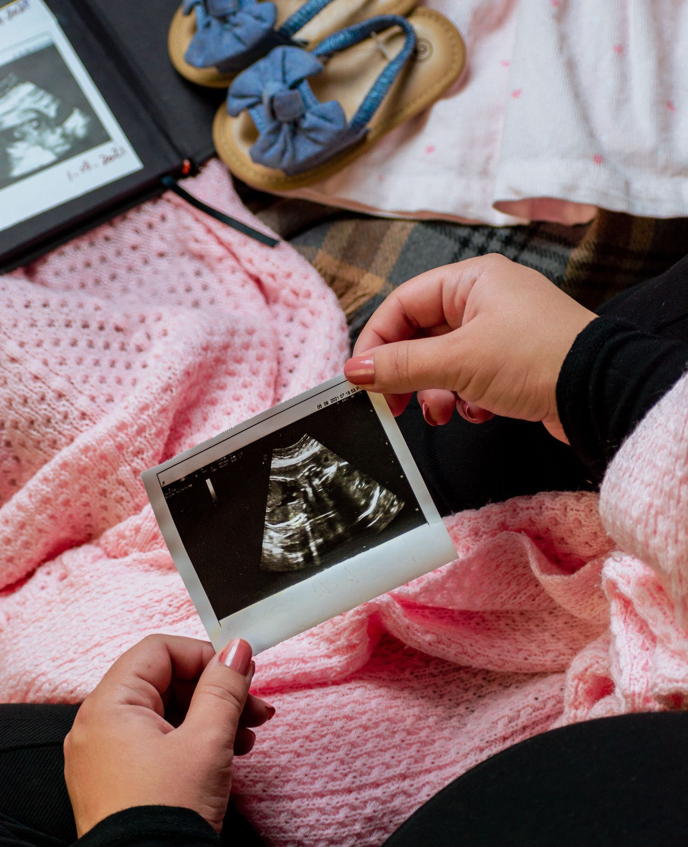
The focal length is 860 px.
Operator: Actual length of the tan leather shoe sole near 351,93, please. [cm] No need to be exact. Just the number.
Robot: 11
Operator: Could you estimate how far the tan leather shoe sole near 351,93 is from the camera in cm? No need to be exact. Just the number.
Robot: 37
